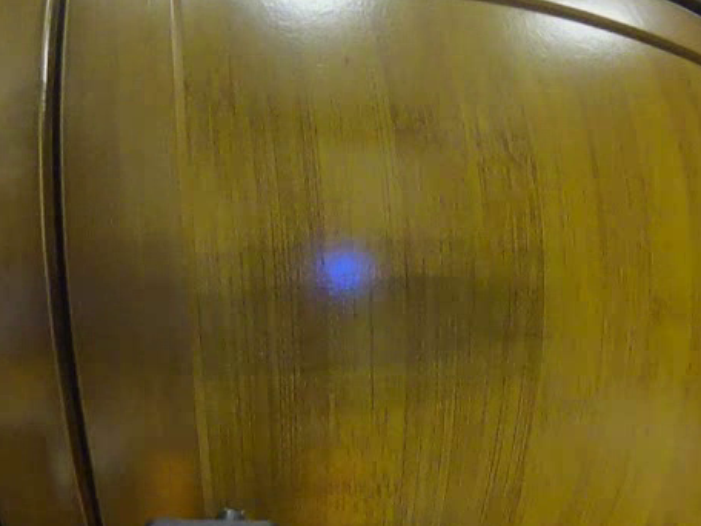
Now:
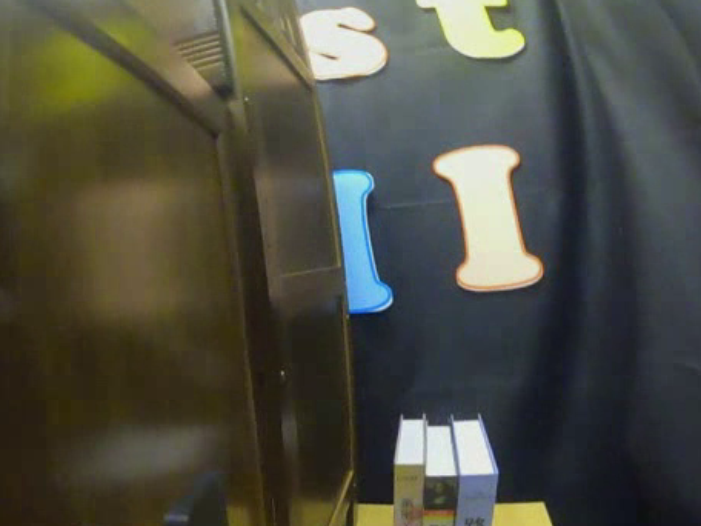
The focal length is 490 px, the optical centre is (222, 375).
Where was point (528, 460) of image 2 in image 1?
hidden
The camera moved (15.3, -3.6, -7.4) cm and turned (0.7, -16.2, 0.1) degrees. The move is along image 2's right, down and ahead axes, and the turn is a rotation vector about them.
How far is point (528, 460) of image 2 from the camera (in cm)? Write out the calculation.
In image 1: hidden, so can't triangulate
Depth: about 82.1 cm
